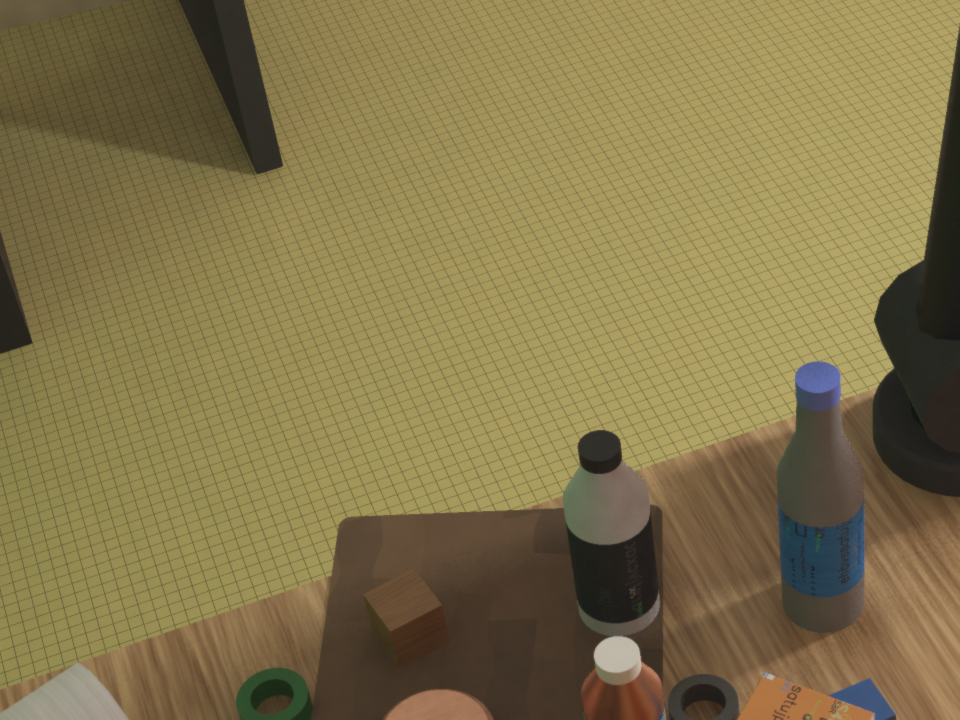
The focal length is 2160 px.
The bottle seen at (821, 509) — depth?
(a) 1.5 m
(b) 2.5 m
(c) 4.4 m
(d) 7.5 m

(a) 1.5 m

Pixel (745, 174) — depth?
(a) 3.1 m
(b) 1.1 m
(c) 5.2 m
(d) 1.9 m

(a) 3.1 m

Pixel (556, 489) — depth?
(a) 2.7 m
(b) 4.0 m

(a) 2.7 m

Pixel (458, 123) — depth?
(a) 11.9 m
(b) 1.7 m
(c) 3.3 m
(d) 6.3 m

(c) 3.3 m

